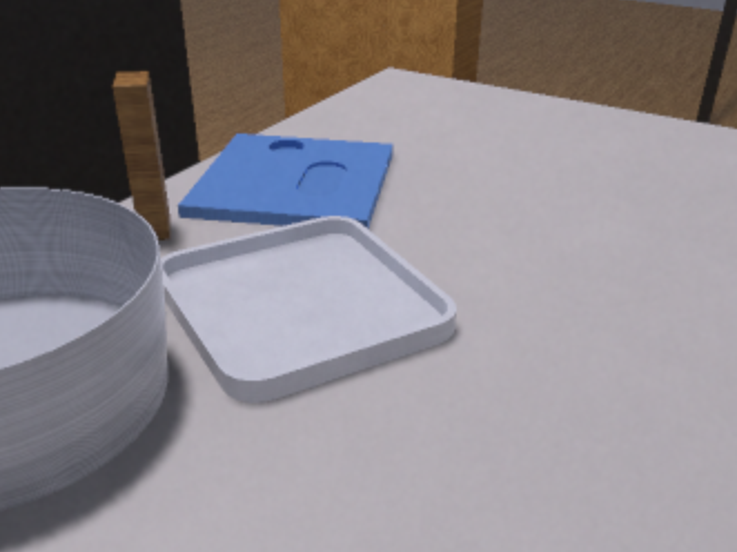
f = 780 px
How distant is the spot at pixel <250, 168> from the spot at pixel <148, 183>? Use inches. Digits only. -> 4.8
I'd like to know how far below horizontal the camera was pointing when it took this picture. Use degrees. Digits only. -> 30
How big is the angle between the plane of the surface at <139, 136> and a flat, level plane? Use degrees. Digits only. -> 90
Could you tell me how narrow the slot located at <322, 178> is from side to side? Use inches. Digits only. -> 1.3
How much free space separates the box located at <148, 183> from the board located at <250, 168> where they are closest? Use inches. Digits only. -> 0.3
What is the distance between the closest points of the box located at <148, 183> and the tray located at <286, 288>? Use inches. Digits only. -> 1.7
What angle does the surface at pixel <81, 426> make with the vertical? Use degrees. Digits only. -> 5
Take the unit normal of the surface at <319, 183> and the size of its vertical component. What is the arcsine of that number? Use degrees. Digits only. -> 88
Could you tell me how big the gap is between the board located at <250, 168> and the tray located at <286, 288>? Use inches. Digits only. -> 0.2
